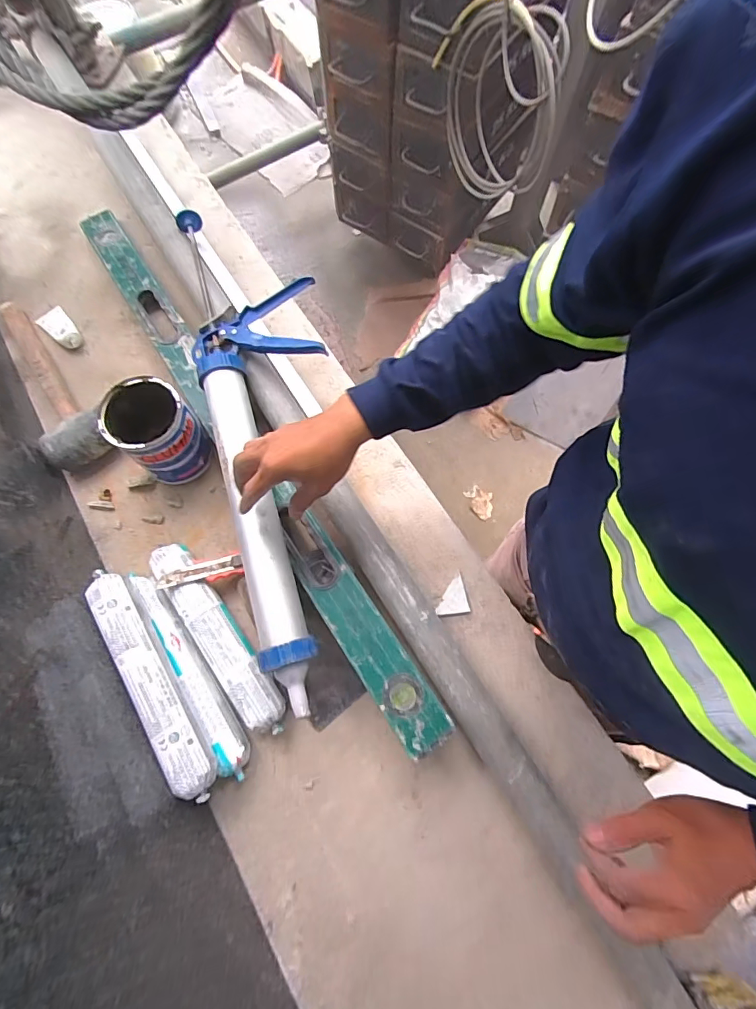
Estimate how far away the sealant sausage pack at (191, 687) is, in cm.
55.4
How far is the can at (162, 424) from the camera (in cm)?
61.5
